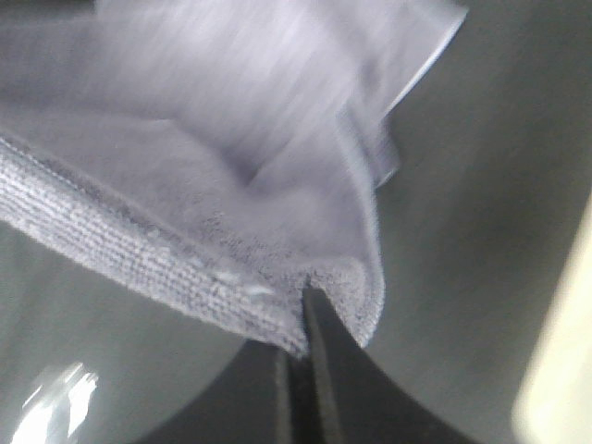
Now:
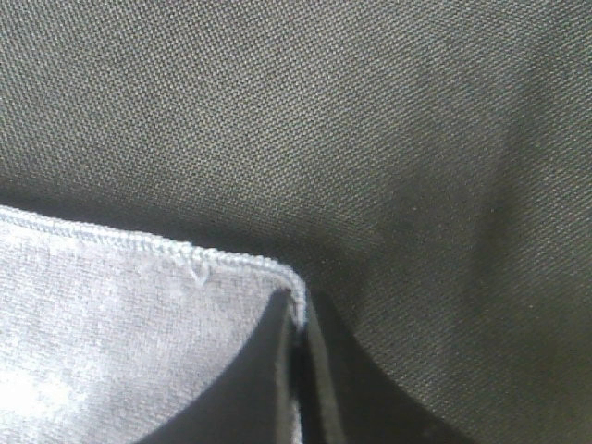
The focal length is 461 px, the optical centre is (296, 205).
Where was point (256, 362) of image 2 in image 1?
on the gripper
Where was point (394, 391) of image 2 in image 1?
on the gripper
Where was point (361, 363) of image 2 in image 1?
on the gripper
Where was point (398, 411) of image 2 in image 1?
on the gripper
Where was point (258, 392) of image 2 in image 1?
on the gripper
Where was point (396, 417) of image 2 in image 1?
on the gripper
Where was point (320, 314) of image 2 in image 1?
on the gripper
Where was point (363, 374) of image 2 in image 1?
on the gripper
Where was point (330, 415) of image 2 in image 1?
on the gripper
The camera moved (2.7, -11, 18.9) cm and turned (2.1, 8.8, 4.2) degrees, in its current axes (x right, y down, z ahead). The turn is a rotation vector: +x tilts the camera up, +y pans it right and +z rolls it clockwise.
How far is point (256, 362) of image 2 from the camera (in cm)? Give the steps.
Match in image 1: it moves with the camera, so can't triangulate
Estimated depth ≈ 8.3 cm
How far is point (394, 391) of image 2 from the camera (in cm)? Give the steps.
Match in image 1: it moves with the camera, so can't triangulate
Estimated depth ≈ 7.4 cm
